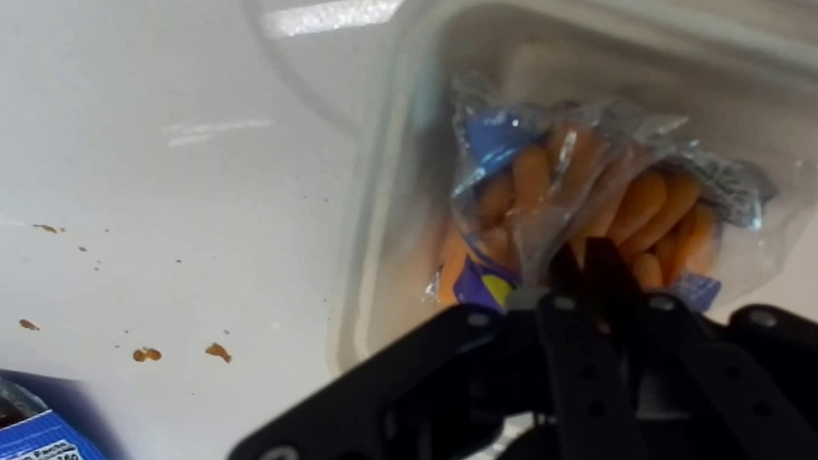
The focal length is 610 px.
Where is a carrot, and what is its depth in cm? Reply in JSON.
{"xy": [681, 184], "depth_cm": 17.2}
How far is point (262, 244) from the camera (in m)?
0.242
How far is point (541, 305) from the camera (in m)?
0.127
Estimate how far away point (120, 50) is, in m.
0.204
